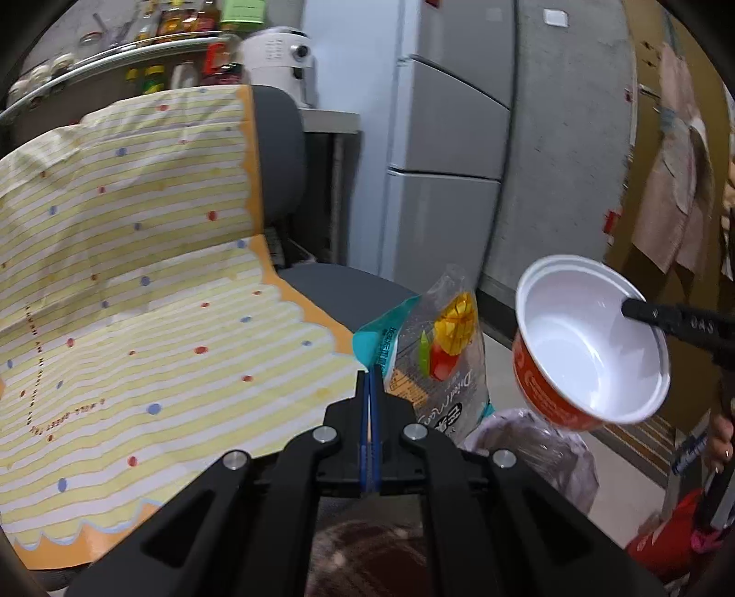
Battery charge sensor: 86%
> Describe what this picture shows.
A gripper holds a plastic package near a lined bin while another gripper at the right holds an empty tub, with a cloth-covered surface and a fridge behind them.
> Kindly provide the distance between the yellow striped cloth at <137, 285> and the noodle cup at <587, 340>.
0.549 m.
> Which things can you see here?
I can see a striped cloth, a dark chair, a fridge, a plastic package, a tub, a lined bin, a hanging apron and a shelf of bottles.
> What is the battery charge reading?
86%
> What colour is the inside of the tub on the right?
The inside of the tub is white.
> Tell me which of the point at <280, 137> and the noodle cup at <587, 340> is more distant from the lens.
The point at <280, 137>.
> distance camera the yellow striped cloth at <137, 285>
0.315 m.
